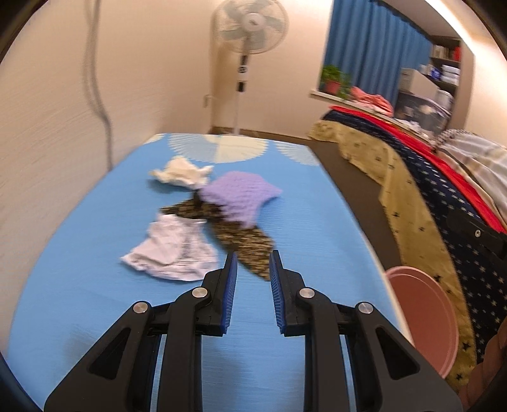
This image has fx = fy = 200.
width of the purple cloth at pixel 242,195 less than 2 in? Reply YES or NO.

NO.

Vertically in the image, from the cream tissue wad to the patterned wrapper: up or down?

Down.

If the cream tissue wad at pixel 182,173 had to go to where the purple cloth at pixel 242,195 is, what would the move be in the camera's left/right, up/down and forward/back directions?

Right 4.1 in, down 1.6 in, back 2.5 in.

